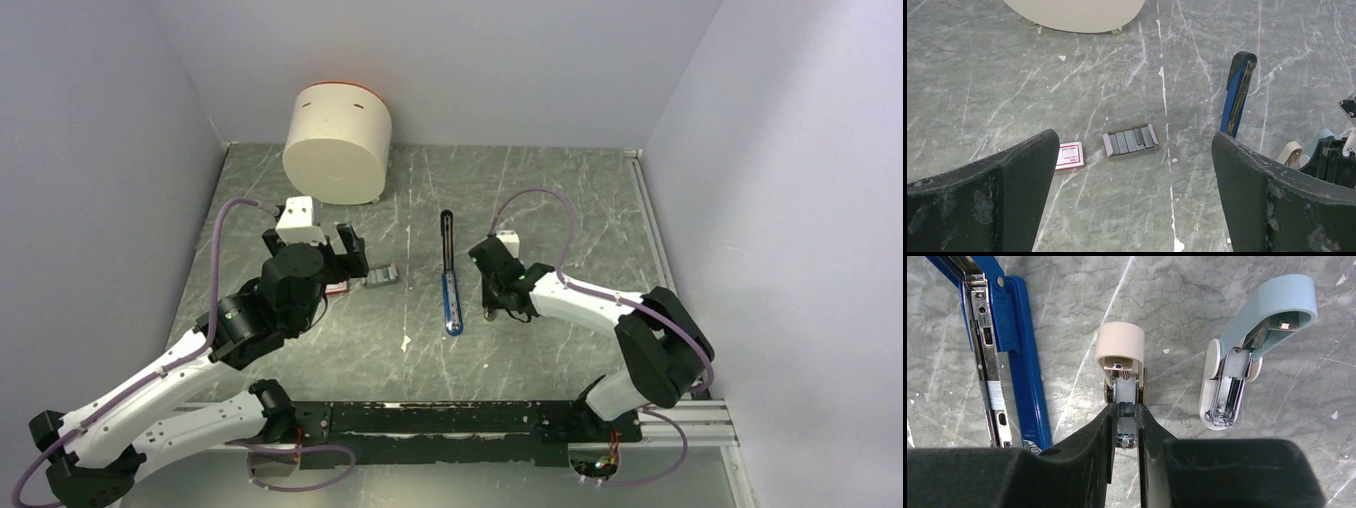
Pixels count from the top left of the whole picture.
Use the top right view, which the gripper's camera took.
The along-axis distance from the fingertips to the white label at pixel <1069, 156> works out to 4 inches.
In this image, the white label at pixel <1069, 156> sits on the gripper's left.
